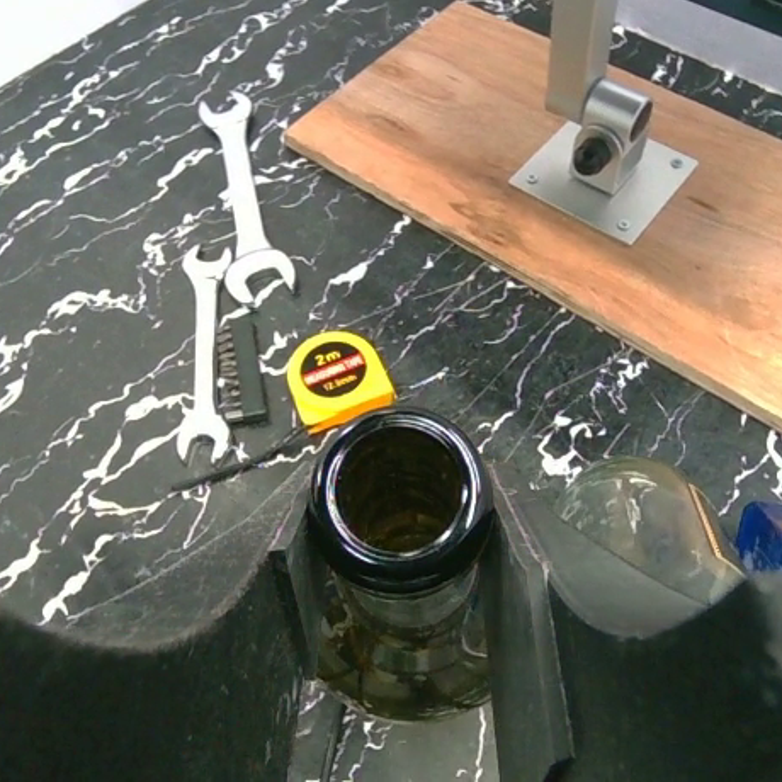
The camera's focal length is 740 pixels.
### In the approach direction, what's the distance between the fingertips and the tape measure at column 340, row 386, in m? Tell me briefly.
0.196 m along the approach axis.

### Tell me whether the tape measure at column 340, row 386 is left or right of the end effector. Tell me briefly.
My answer: left.

